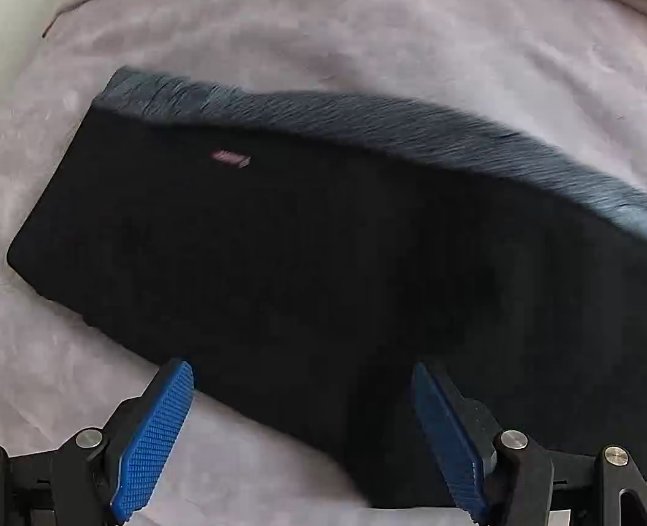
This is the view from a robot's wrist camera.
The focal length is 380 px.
Is a bed visible? Return JSON.
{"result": true}
